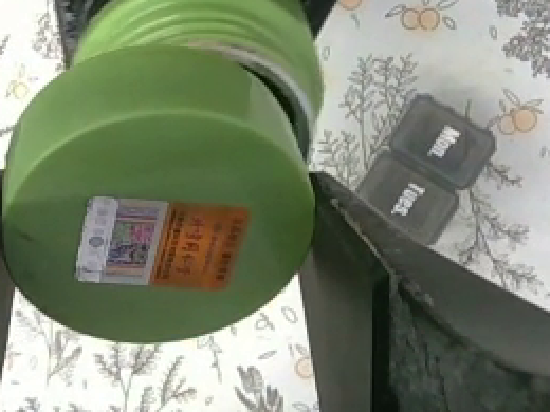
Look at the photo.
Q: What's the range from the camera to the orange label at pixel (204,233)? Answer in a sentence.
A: From where the picture was taken, the orange label at pixel (204,233) is about 129 mm away.
